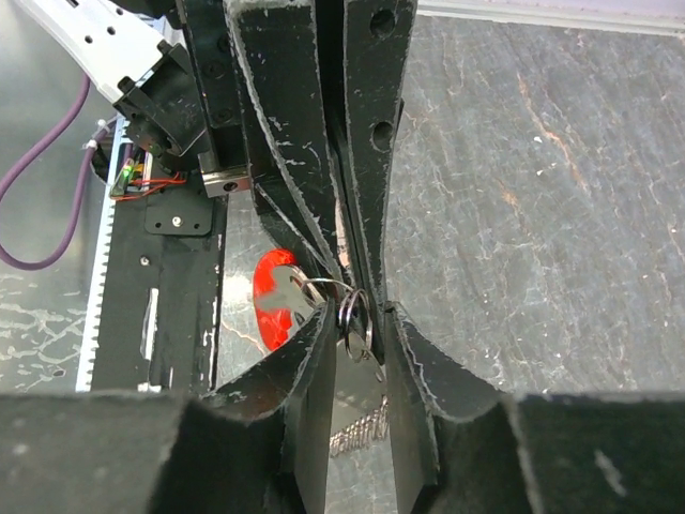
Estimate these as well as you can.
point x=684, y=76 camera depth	63 centimetres
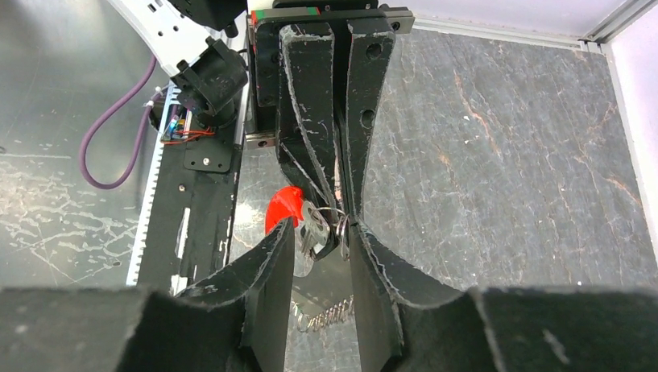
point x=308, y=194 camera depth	21 centimetres
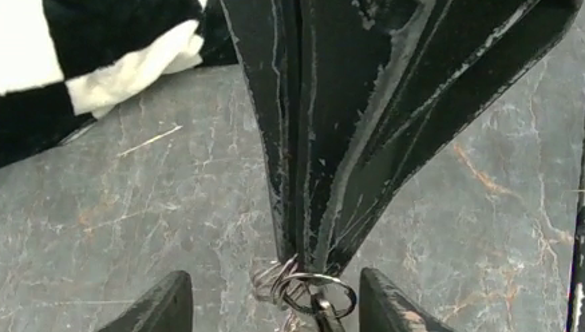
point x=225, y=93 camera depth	61 centimetres
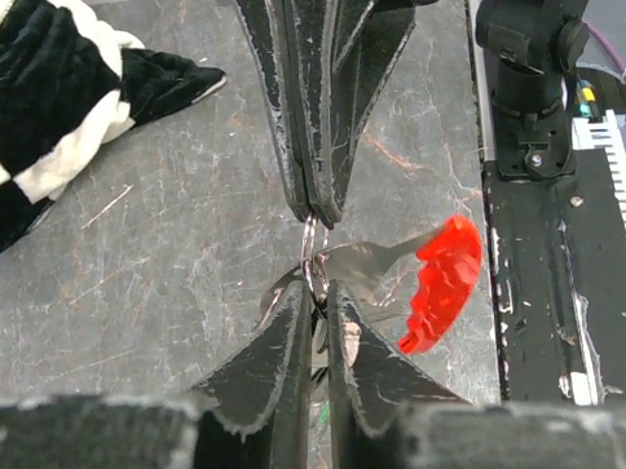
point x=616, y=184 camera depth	50 centimetres
